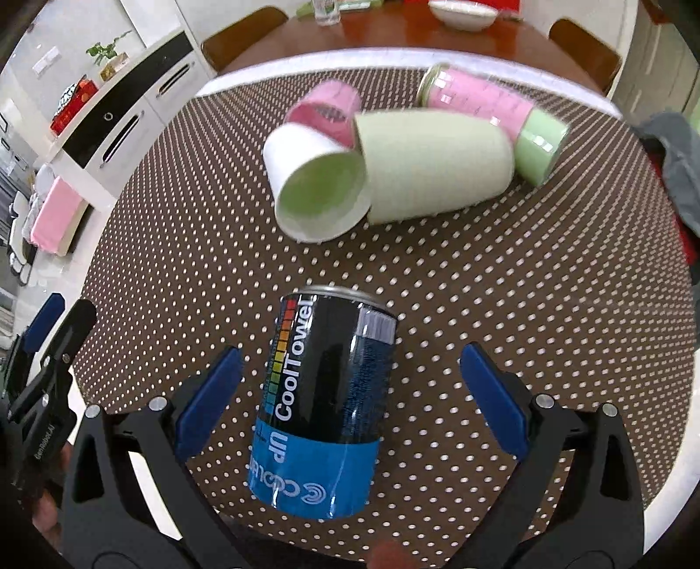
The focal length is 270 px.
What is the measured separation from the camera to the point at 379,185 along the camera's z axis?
15.1 centimetres

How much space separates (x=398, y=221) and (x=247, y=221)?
0.14 meters

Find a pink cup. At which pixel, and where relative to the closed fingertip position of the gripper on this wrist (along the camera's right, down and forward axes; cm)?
[326, 110], offset (-2.2, -16.6, 6.1)

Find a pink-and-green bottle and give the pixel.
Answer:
(490, 118)

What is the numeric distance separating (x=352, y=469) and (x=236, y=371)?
6.9cm

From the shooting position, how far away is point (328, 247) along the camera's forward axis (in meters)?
0.21

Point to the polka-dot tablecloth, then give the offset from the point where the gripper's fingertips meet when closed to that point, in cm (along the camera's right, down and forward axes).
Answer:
(503, 285), offset (10.9, -2.6, 4.4)

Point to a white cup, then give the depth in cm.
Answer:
(315, 184), 18.0 cm

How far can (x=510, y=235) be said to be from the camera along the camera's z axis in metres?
0.19

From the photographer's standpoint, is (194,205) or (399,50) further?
(399,50)

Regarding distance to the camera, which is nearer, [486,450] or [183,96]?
[486,450]

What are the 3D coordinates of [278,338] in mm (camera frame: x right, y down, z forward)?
(-35, 32, 123)

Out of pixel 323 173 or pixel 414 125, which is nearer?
pixel 414 125

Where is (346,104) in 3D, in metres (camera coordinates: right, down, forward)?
(-0.004, -0.144, 0.203)

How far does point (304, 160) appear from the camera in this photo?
0.15 meters

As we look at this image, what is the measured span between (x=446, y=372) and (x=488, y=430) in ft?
0.17

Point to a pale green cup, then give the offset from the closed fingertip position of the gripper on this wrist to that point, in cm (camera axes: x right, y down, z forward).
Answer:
(438,164), offset (5.1, -10.1, 2.1)

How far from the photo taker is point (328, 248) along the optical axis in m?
0.21

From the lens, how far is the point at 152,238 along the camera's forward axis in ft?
0.83

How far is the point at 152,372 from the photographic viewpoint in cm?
18.8

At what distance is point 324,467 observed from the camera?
3.73 inches

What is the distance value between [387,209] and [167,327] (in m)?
0.22
